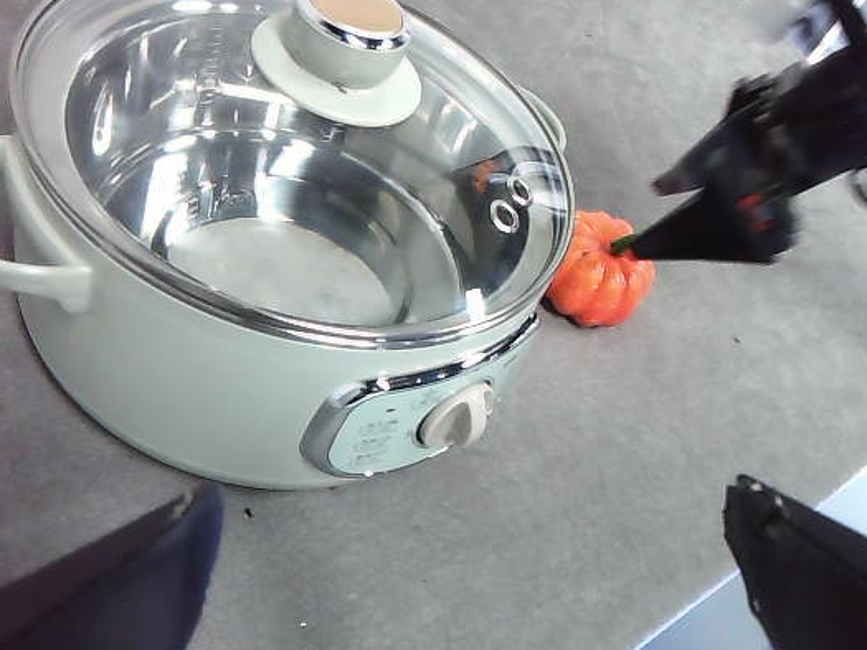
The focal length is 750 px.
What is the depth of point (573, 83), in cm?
72.0
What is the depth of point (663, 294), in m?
0.580
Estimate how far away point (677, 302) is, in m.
0.580
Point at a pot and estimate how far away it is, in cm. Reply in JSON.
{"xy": [253, 236], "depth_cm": 44.8}
